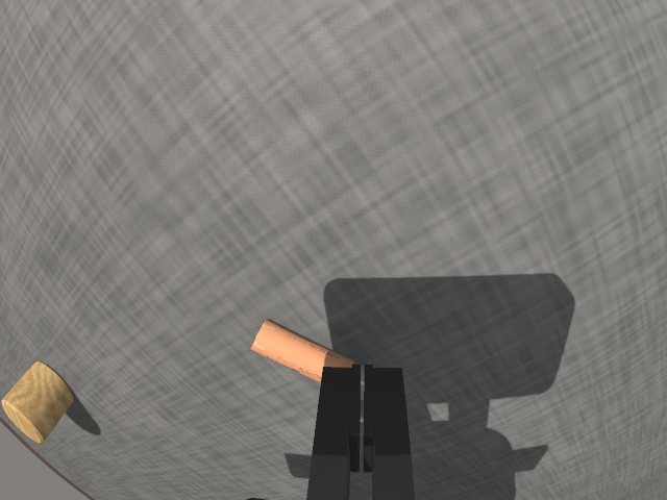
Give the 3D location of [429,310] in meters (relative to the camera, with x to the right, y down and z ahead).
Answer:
(0.028, 0.018, 0.098)

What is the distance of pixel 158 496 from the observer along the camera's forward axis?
200 millimetres

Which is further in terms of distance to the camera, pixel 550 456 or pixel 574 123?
pixel 550 456

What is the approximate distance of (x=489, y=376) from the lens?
0.107 meters

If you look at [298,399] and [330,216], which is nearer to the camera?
[330,216]

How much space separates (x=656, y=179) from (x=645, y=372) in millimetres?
88

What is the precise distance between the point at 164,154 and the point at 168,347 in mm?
71

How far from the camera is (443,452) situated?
0.129m

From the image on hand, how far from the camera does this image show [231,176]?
88mm

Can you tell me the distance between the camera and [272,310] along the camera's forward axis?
0.105 m

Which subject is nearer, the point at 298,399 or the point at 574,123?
the point at 574,123

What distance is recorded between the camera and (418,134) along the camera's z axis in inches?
3.08

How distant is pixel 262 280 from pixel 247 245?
12 mm

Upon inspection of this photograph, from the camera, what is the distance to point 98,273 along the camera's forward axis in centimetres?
10.9

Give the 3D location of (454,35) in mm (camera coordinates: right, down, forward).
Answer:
(27, -49, 67)

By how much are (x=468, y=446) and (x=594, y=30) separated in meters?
0.155

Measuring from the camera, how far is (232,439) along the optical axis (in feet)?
0.462
